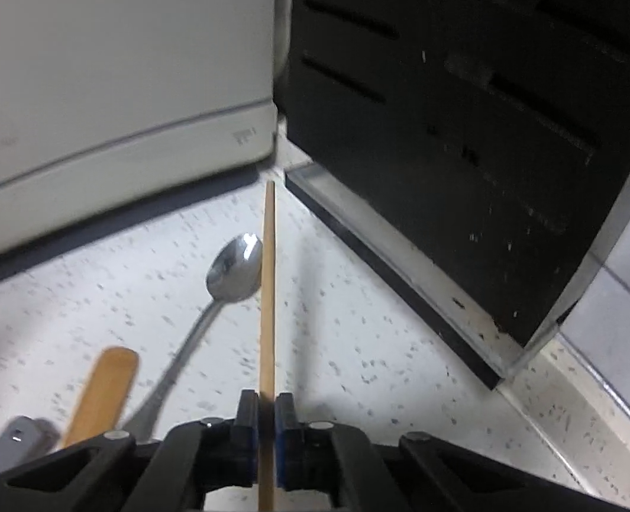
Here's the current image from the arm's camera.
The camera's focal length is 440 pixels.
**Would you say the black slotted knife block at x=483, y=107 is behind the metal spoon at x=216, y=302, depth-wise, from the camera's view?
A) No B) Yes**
A

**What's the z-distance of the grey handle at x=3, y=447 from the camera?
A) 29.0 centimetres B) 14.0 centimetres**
B

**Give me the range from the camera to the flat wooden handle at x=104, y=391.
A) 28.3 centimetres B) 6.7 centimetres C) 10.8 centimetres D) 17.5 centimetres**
D

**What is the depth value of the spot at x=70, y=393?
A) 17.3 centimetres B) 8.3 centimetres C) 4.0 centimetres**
A

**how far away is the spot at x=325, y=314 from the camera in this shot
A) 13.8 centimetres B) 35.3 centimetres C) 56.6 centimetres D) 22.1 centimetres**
D

